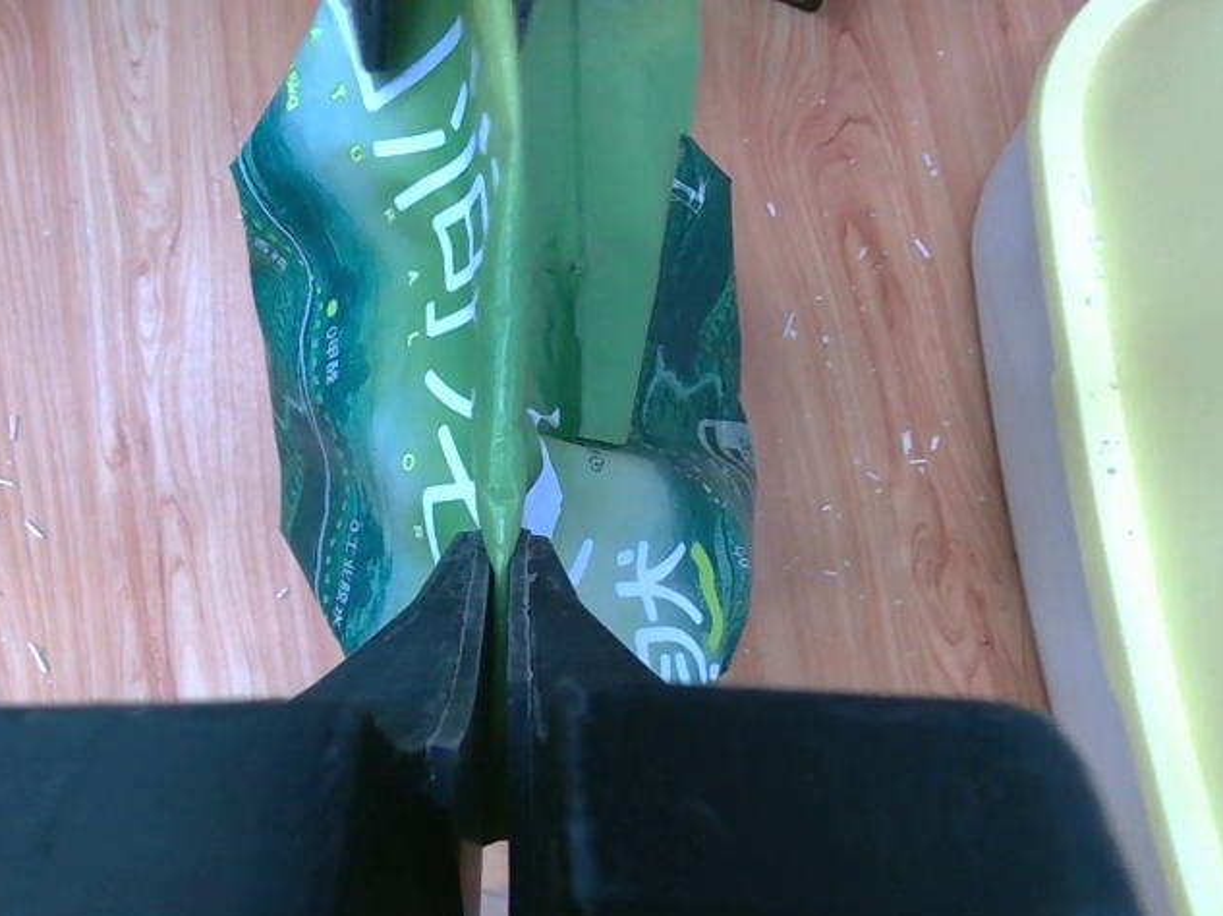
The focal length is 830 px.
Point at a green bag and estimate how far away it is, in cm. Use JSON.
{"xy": [483, 192], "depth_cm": 15.1}
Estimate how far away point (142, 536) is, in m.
0.312
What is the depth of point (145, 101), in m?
0.333
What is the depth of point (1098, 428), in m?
0.240
